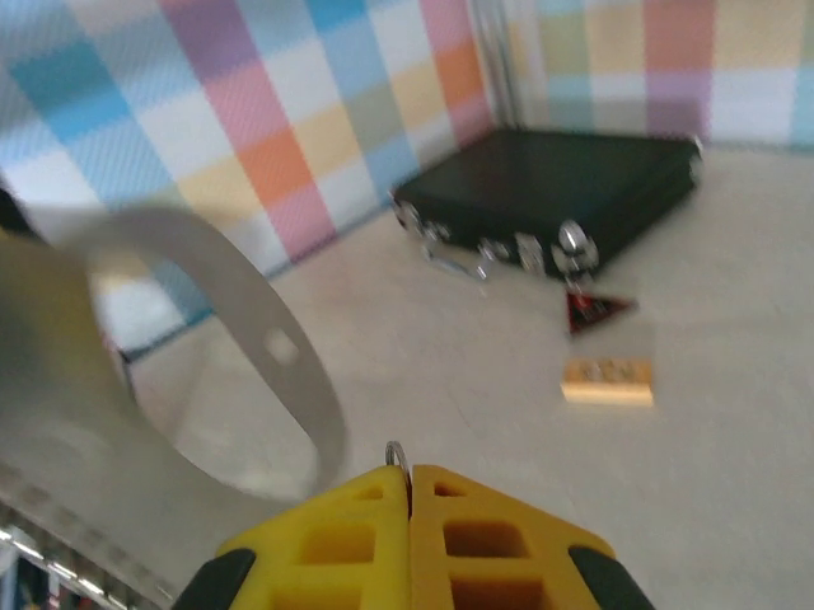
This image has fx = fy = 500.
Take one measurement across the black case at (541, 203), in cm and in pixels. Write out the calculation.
Physical size ≈ 31.0 cm
Opposite edges: (393, 196), (669, 210)
Apparent size = √((669 − 393)² + (210 − 196)²) = 276 px
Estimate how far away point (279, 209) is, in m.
0.730
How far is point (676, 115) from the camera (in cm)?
65.5
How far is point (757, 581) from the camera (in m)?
0.244
